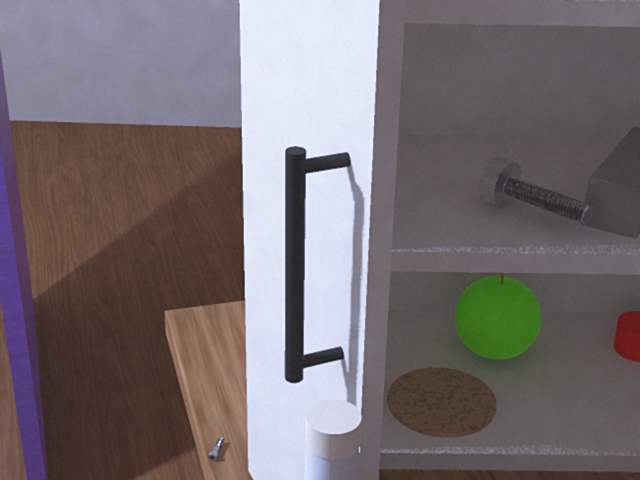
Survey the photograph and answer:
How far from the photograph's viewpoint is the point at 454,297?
1.070m

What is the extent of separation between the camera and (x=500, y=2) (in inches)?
27.78

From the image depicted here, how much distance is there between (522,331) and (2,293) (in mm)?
1057

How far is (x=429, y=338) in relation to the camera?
1033 millimetres

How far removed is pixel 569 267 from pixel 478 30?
248 millimetres

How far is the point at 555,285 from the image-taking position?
1.063 m

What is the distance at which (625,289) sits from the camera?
106.6 cm

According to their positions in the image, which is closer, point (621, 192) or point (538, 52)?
point (621, 192)

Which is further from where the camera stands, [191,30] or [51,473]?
[191,30]

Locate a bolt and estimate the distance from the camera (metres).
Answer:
(511, 186), 0.842 metres

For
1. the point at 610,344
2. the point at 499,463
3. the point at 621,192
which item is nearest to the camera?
the point at 621,192

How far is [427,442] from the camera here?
0.898 metres

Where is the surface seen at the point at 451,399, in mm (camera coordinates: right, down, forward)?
(114, 138, 943)

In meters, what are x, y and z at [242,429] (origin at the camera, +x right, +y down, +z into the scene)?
(-0.067, 0.163, 0.935)

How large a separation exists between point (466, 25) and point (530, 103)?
0.095 m

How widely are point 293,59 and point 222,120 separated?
9.966 ft

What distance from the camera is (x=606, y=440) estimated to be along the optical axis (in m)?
0.905

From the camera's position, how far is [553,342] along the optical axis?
1031 millimetres
